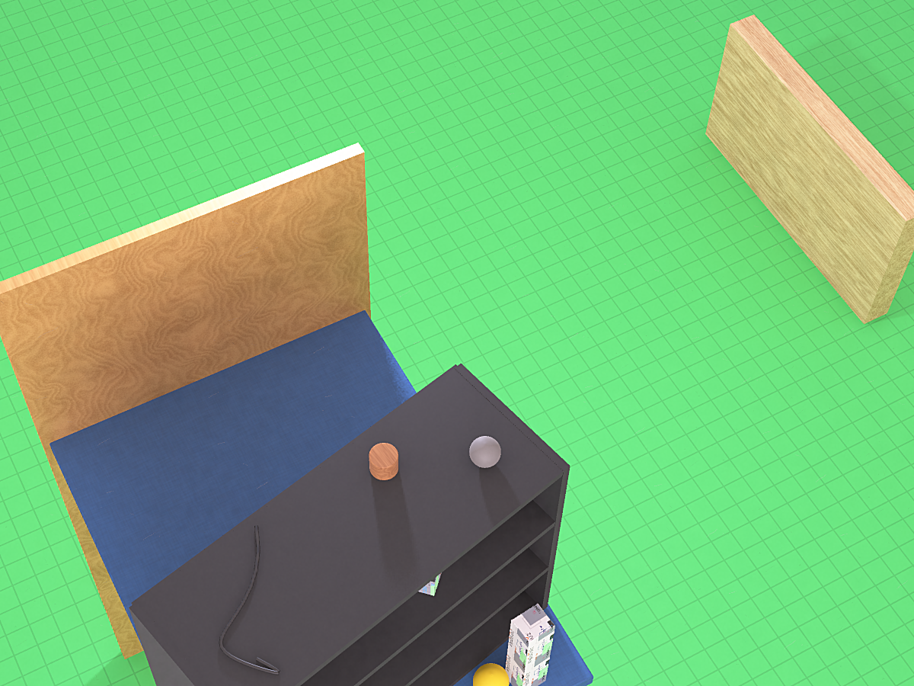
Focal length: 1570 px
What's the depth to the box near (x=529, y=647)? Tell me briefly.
The depth of the box near (x=529, y=647) is 212 cm.
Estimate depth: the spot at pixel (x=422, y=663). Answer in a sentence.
The camera is separated from the spot at pixel (x=422, y=663) by 213 cm.
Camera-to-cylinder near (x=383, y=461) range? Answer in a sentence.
The distance between the lens and the cylinder near (x=383, y=461) is 195 cm.
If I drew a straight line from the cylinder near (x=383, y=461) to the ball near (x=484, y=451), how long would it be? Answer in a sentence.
The distance from the cylinder near (x=383, y=461) to the ball near (x=484, y=451) is 13 cm.
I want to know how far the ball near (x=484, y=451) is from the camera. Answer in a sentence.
Looking through the camera, the ball near (x=484, y=451) is about 196 cm away.
